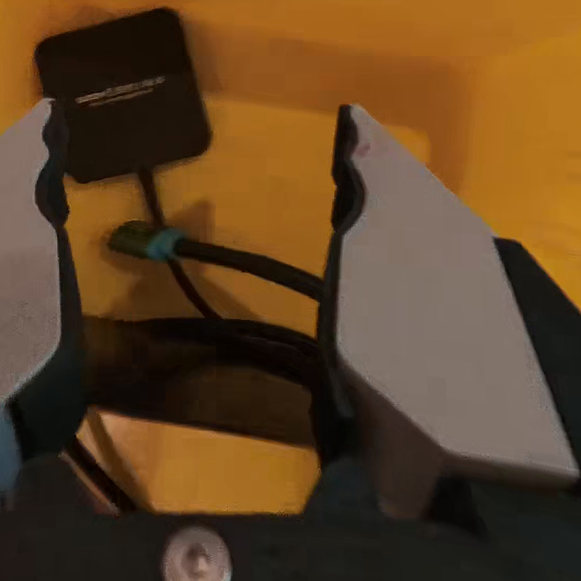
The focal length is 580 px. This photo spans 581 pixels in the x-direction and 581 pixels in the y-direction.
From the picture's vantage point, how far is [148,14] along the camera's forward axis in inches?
8.17

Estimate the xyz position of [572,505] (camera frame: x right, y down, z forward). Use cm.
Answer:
(2.7, 2.0, 6.9)

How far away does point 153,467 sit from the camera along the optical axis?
0.882ft

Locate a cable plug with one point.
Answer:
(143, 242)

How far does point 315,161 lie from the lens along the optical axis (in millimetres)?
244

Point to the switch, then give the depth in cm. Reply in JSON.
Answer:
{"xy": [121, 92], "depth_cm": 21.4}

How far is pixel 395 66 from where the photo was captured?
0.237 metres

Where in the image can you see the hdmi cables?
[207,351]

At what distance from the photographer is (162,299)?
0.249 metres

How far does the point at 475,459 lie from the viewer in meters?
0.071

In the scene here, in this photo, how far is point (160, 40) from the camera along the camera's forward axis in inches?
8.31

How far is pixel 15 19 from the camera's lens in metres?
0.185
